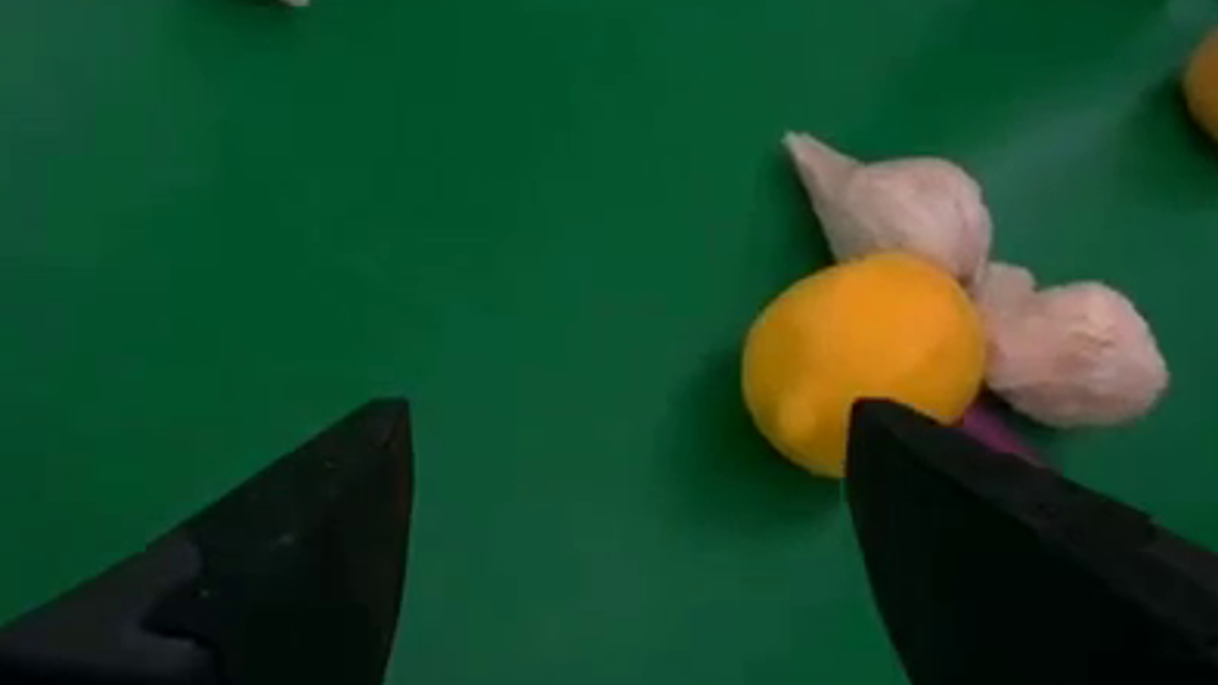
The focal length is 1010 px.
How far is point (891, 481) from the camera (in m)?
0.095
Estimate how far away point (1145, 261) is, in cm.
35.2
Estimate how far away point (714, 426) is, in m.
0.251
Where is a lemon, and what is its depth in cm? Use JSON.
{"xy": [863, 354], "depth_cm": 21.9}
